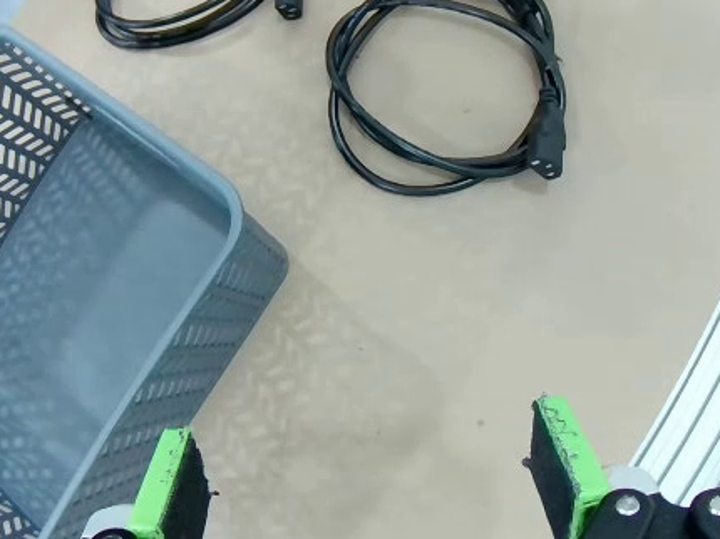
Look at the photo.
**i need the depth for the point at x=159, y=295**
roughly 39.0 centimetres

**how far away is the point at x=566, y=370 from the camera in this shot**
roughly 35.3 centimetres

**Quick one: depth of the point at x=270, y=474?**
roughly 36.9 centimetres

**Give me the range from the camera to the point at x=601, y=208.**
roughly 36.1 centimetres

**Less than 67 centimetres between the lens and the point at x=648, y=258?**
yes

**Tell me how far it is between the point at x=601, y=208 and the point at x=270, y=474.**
roughly 26.9 centimetres

